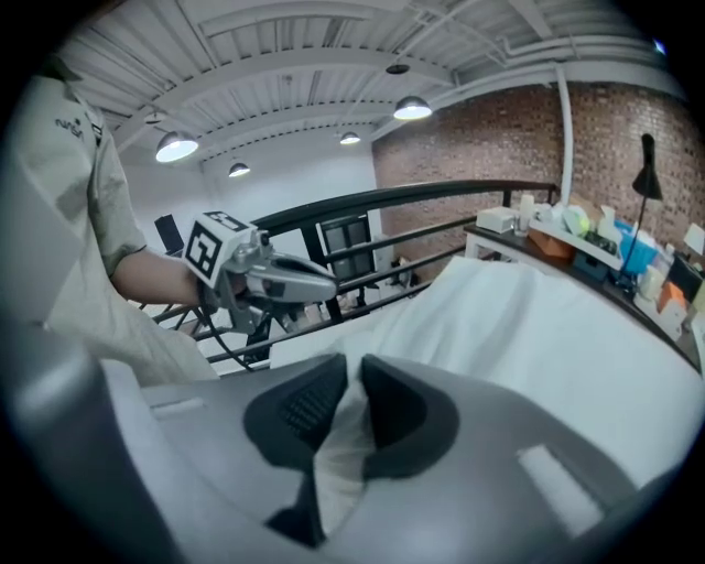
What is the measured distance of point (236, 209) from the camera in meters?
4.485

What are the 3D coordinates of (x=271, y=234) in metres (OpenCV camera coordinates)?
(-0.301, -0.147, 0.555)

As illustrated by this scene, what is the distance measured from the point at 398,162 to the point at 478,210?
2.896 meters

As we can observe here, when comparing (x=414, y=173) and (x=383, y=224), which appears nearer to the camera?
(x=414, y=173)

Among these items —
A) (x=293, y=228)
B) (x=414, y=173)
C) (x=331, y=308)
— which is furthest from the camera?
(x=414, y=173)

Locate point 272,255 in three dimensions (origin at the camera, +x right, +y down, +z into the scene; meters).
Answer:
(-0.118, -0.028, 0.223)

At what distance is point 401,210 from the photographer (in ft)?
16.484

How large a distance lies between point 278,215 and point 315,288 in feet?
1.553

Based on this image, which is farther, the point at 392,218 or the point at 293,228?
the point at 392,218

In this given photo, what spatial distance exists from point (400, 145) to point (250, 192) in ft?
15.472

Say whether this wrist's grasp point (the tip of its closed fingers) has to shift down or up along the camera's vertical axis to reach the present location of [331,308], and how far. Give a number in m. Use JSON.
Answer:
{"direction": "down", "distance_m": 0.116}

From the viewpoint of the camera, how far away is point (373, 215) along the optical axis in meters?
6.540

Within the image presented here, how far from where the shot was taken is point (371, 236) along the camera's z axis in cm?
687.9

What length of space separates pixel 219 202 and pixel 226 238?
6213 millimetres

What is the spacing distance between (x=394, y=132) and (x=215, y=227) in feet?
18.276

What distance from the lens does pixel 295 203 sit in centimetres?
511.9

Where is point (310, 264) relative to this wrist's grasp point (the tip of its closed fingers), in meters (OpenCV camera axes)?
(-0.055, -0.066, 0.117)

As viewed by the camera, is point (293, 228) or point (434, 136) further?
point (434, 136)

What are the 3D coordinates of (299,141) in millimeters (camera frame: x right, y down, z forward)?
(-1751, -4196, 4250)

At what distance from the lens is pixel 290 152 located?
4.326m

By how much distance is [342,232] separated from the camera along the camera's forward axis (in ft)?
21.205

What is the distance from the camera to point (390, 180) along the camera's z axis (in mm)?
4940

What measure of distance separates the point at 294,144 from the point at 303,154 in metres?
0.426

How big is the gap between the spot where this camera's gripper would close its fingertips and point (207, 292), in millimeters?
212

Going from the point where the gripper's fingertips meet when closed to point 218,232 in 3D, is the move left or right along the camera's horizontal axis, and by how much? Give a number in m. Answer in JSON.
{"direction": "left", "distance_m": 0.134}

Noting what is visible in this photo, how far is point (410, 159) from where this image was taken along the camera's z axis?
372.8 centimetres

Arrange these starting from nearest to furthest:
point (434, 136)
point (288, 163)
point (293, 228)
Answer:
point (293, 228), point (434, 136), point (288, 163)
